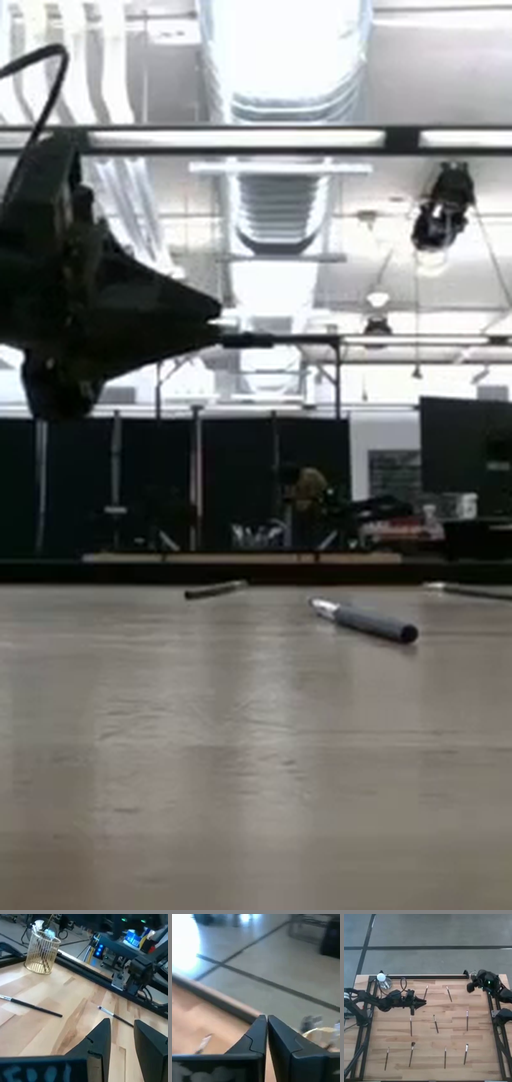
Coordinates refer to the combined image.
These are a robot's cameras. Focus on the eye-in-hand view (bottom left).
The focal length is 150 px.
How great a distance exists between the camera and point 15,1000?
0.33m

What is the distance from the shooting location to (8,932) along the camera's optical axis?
314.1 cm

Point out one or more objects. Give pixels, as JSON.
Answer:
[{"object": "gold wire cup", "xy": [43, 948]}]

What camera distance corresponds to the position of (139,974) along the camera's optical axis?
0.52 meters

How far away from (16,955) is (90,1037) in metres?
0.46

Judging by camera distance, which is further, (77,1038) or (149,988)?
(149,988)

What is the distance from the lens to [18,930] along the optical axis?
352.0 centimetres

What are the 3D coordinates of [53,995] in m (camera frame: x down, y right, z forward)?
(-0.005, -0.074, 0.402)

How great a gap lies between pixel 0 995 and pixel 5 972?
4.08 inches

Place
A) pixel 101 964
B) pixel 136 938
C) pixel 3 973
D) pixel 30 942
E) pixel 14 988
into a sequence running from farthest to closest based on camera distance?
1. pixel 101 964
2. pixel 136 938
3. pixel 30 942
4. pixel 3 973
5. pixel 14 988

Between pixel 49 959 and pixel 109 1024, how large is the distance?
0.41 metres

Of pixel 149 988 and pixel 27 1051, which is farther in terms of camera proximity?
pixel 149 988

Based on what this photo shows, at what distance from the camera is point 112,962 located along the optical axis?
332.3cm

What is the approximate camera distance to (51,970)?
502mm

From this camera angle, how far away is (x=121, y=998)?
558 millimetres

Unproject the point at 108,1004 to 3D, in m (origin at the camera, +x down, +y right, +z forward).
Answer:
(0.021, 0.079, 0.475)

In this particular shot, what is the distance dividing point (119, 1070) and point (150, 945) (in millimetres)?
710

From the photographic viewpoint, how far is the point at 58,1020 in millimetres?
332
